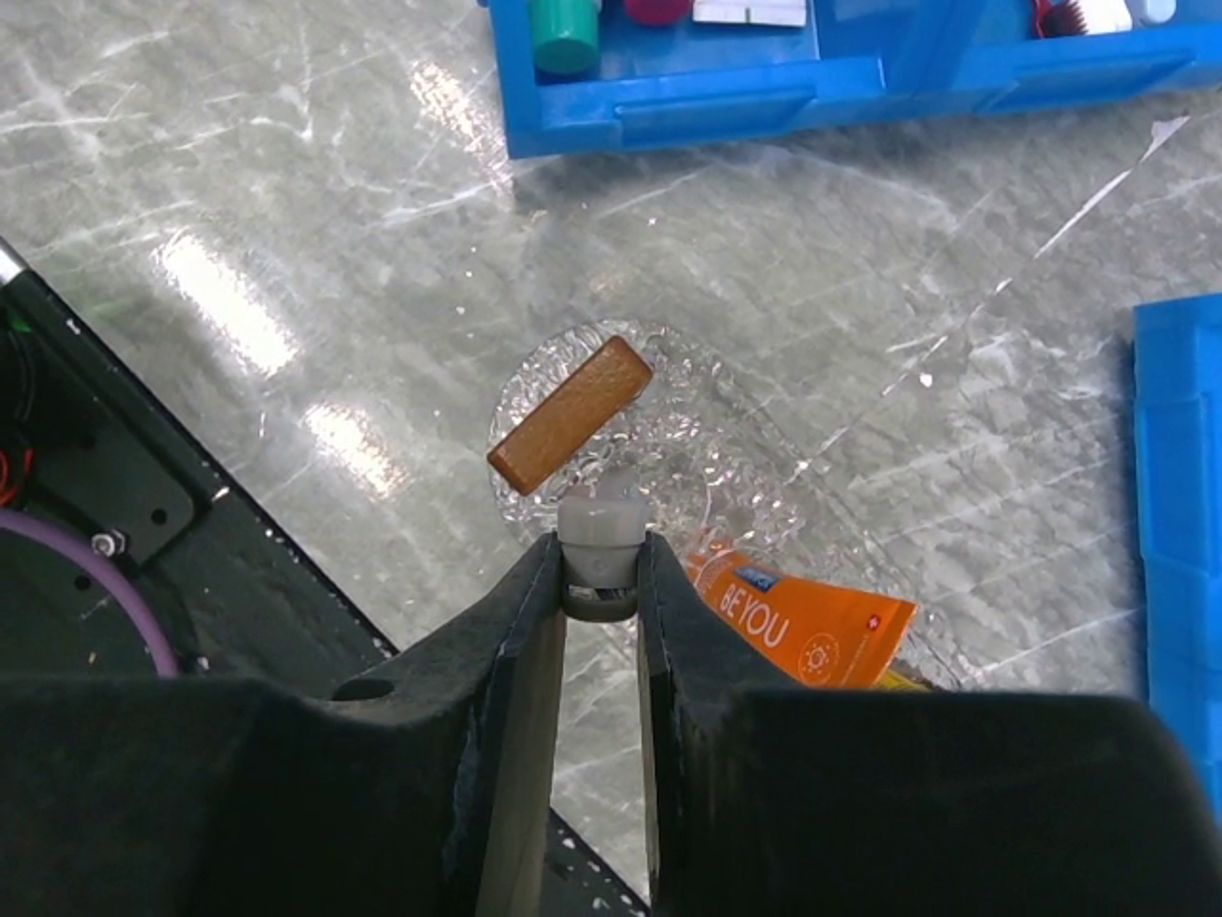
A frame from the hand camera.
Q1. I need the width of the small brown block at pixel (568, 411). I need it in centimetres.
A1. 1.8 centimetres.

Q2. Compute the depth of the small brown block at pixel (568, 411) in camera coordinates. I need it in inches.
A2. 9.5 inches.

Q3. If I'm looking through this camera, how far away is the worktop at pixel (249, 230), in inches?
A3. 12.0 inches.

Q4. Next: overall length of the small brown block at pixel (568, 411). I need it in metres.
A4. 0.059 metres.

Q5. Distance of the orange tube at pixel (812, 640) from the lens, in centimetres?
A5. 19.6 centimetres.

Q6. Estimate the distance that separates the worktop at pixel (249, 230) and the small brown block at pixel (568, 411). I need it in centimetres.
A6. 16.9 centimetres.

